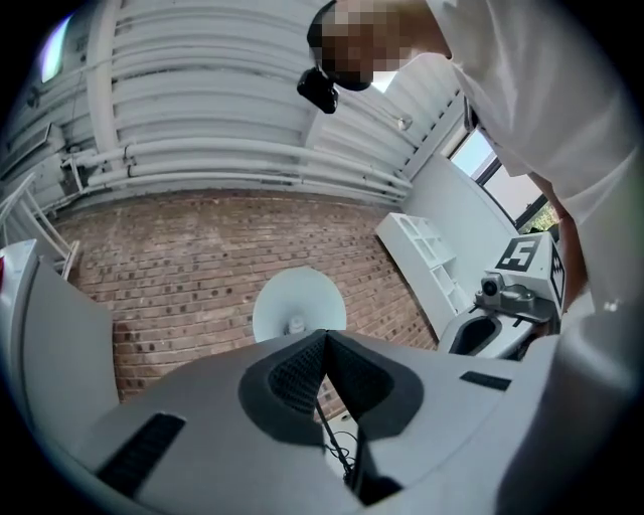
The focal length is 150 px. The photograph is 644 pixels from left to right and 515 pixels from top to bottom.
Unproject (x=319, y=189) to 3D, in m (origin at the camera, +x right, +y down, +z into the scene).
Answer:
(-0.039, -0.775, 1.684)

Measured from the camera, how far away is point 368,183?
1.860 meters

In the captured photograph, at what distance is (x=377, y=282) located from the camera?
4.207 ft

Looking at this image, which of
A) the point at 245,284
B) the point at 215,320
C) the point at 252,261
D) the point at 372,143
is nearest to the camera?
the point at 215,320

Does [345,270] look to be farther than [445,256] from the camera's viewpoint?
No

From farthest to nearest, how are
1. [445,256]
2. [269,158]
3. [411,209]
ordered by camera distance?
1. [411,209]
2. [445,256]
3. [269,158]

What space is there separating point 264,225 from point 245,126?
101.2 centimetres

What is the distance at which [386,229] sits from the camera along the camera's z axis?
4.903 feet

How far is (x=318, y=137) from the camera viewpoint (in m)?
1.479

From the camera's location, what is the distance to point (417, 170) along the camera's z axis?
2211mm

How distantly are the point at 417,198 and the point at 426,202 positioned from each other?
18.8 cm

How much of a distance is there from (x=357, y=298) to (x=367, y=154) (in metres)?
2.013

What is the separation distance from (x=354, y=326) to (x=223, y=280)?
866 mm

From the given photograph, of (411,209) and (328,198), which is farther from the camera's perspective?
(411,209)

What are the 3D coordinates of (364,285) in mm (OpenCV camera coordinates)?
(340, 235, 1202)

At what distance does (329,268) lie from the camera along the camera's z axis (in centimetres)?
115.6

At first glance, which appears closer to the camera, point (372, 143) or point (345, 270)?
point (345, 270)

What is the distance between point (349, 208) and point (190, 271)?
5.551 ft

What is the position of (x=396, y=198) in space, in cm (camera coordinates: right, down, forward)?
(130.6, -101.8, 244.6)

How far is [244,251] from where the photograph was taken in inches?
37.03

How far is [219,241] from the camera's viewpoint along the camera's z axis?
35.48 inches

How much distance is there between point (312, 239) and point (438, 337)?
4.695 ft

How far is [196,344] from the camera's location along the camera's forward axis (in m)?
0.549
